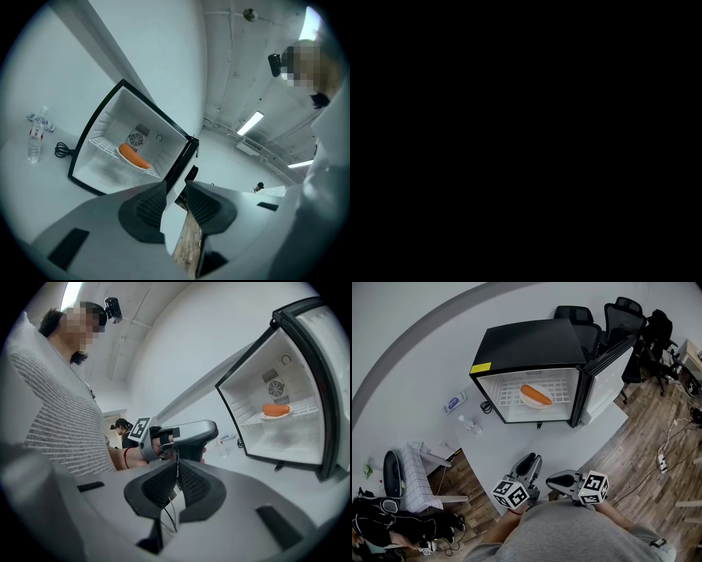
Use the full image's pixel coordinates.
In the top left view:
How far off is the spot at (222, 141) from whoever took this picture?
a) 26.5 ft b) 11.2 ft c) 40.9 ft d) 17.2 ft
b
As seen in the photo, which lies farther from the camera: the spot at (238, 120) or the spot at (249, 152)?
a) the spot at (238, 120) b) the spot at (249, 152)
b
How far does the camera sit from the spot at (235, 153)?
a) 19.7 ft b) 10.3 ft c) 2.8 ft d) 5.4 ft
b
the depth at the spot at (184, 65)?
a) 2.9 ft b) 6.5 ft c) 14.2 ft d) 31.1 ft
a
